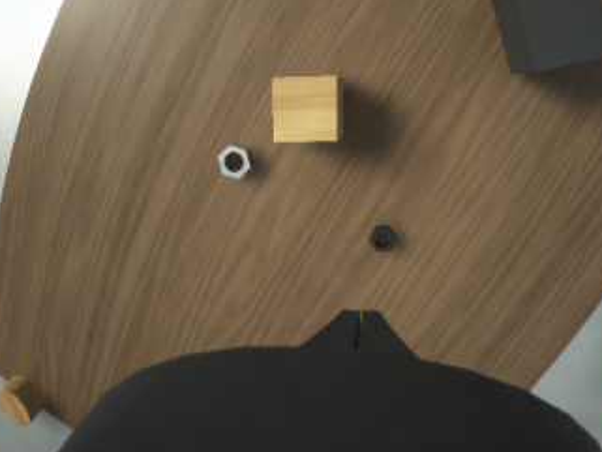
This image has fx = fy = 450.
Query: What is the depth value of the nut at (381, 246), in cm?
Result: 24.0 centimeters.
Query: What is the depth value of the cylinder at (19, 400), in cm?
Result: 31.4 centimeters.
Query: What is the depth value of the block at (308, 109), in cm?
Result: 20.0 centimeters.
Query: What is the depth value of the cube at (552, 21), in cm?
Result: 15.7 centimeters.
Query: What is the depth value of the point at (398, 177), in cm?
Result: 23.2 centimeters.
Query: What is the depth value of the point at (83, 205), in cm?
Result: 27.0 centimeters.
